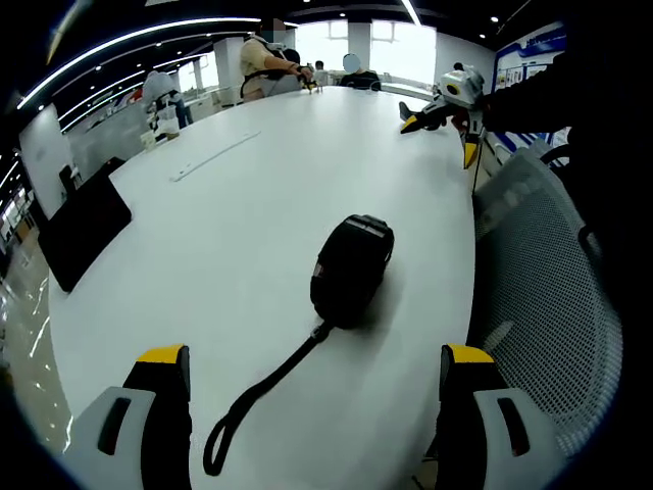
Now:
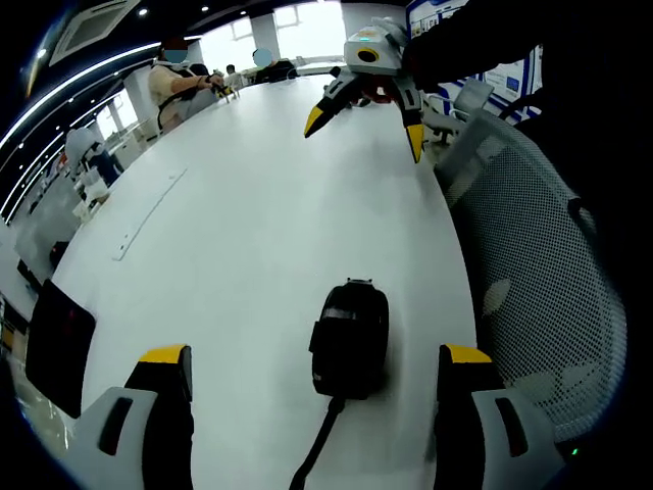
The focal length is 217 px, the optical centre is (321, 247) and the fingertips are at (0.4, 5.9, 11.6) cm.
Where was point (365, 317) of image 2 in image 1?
[374, 237]
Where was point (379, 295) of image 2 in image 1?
[389, 230]
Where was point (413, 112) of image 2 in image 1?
[473, 136]
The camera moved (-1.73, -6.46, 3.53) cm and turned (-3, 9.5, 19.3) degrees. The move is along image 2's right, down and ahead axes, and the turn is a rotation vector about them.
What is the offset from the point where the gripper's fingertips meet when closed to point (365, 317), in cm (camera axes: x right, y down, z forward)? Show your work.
Match in image 1: (374, 237)
Lens distortion: small
Corrected for the turn = (374, 237) rotated by (3, -9.5, -19.3) degrees = (330, 215)
Shift in y = 215 - 317 = -102 px
Pixels from centre = 215 - 247 = -32 px
Depth = (focal length * move down - pixels from centre * move ahead) / shift = (217 * (-6.46) - (-32) * 3.53) / (-102) = (-1401.82 - (-112.96)) / (-102) = -1288.86 / (-102) = 12.6 cm
Right of the camera: about 2.7 cm
Down from the camera: about 4.3 cm
From the fingertips = (right, down, depth) - fingertips = (2.7, 4.3, 12.6) - (0.4, 5.9, 11.6) = (2.3, -1.6, 1.0) cm
Would the fingertips close on that exact spot? maybe
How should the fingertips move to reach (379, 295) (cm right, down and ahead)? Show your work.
Match in image 1: (389, 230)
Lens distortion: small
Corrected for the turn = (389, 230) rotated by (3, -9.5, -19.3) degrees = (341, 204)
Shift in y = 204 - 295 = -91 px
Pixels from centre = 204 - 247 = -43 px
Depth = (focal length * move down - pixels from centre * move ahead) / shift = (217 * (-6.46) - (-43) * 3.53) / (-91) = (-1401.82 - (-151.79)) / (-91) = -1250.03 / (-91) = 13.7 cm
Right of the camera: about 3.8 cm
Down from the camera: about 3.2 cm
From the fingertips = (right, down, depth) - fingertips = (3.8, 3.2, 13.7) - (0.4, 5.9, 11.6) = (3.4, -2.7, 2.1) cm
Would the fingertips close on that exact spot? no
